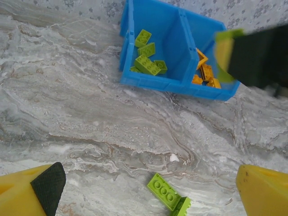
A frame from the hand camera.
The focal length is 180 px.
The lateral and vertical move bringing the gripper in line with the green lego located at x=164, y=192 is 3.1 cm to the right and 21.2 cm down.
The gripper's remaining advance to be level with the green lego located at x=164, y=192 is 16.1 cm.
